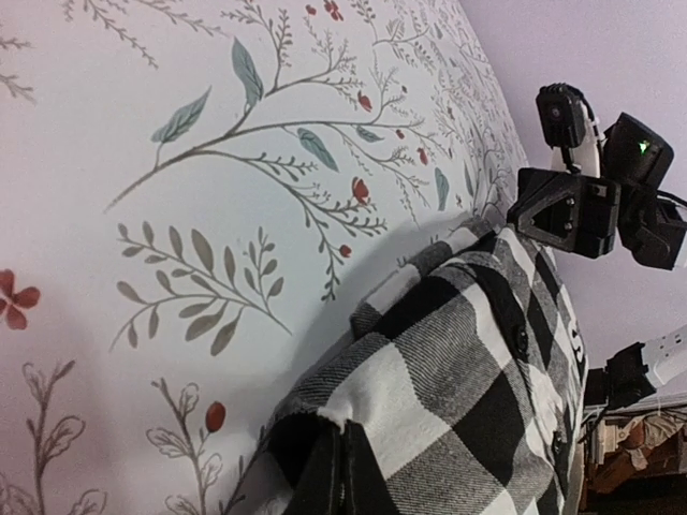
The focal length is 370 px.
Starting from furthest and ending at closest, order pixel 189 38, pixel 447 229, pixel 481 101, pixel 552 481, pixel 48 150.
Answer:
pixel 481 101
pixel 447 229
pixel 552 481
pixel 189 38
pixel 48 150

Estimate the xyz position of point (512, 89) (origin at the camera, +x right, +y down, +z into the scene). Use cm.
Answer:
(32.1, -30.3, 58.5)

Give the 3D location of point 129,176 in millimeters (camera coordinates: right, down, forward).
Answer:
(-51, -19, 78)

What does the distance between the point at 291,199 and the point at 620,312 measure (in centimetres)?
78.2

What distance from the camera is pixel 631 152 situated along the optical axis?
0.267 meters

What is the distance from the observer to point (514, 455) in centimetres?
11.6

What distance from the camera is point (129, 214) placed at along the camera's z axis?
77 millimetres

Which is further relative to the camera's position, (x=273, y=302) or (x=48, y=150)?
(x=273, y=302)

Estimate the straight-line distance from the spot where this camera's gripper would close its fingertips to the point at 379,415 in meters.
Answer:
0.012

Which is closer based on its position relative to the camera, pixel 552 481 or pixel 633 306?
pixel 552 481

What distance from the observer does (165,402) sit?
7.4cm

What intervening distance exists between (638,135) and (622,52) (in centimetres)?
36.7

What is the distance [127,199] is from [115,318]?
0.093ft

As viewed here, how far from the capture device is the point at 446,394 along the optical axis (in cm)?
11.0

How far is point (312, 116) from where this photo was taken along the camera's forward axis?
0.137 metres

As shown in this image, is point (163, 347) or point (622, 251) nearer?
point (163, 347)

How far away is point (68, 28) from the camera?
0.217 feet

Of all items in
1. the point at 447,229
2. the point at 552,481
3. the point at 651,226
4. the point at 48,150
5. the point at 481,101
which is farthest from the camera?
the point at 481,101

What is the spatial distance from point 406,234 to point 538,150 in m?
0.570

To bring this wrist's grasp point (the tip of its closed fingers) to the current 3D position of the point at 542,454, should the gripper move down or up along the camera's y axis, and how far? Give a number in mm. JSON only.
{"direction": "down", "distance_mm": 39}

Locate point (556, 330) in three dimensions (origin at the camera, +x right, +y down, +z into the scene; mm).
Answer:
(137, 50, 202)

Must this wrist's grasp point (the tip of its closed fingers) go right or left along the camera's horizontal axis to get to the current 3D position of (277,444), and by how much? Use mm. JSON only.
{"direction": "left", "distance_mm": 18}

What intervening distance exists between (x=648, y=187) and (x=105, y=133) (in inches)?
16.81

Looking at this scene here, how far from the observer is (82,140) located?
0.069m

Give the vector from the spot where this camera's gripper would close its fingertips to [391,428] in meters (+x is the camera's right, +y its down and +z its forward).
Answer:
(0.014, -0.002, 0.001)

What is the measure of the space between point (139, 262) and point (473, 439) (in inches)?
4.55

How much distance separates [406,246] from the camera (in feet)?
0.559
